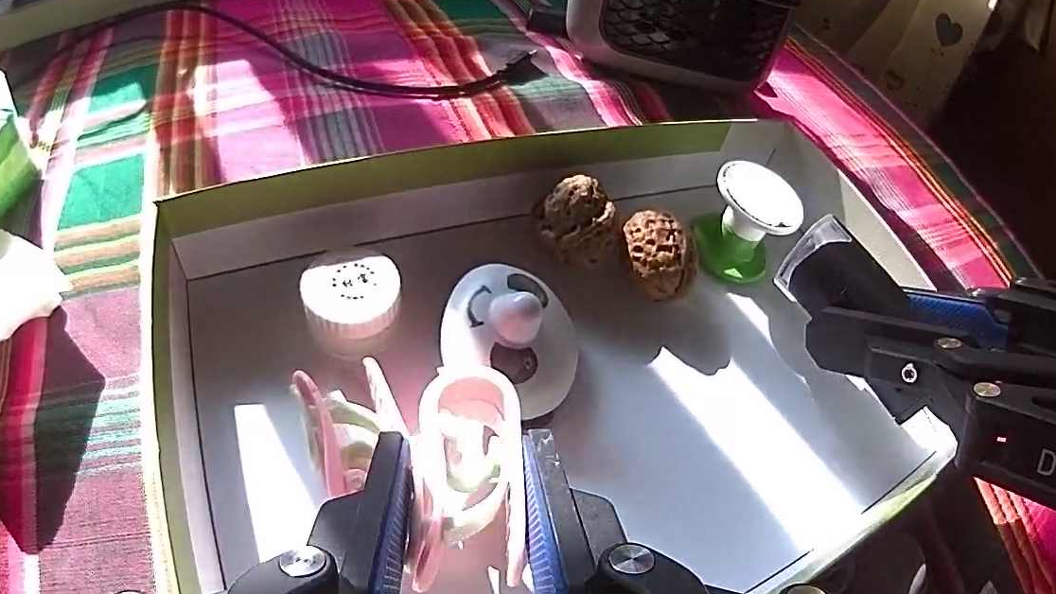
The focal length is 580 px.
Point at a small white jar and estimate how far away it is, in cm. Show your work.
Position in the image: (352, 293)
Edge pixels: (350, 255), (350, 359)
Apparent size = 359 - 255 = 104 px
Actual size ≈ 2.8 cm
Depth = focal length · actual size / apparent size = 580 · 2.8 / 104 = 15.6 cm
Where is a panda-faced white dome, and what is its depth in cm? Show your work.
Position in the image: (508, 334)
Edge pixels: (450, 296), (575, 375)
Apparent size = √((575 - 450)² + (375 - 296)²) = 148 px
Actual size ≈ 4.1 cm
Depth = focal length · actual size / apparent size = 580 · 4.1 / 148 = 16.1 cm
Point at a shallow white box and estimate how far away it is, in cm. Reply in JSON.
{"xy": [172, 339], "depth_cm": 13.7}
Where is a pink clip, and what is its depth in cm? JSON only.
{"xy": [322, 419], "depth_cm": 13.1}
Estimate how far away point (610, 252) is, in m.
0.18
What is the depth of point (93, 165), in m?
0.20
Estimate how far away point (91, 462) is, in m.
0.13
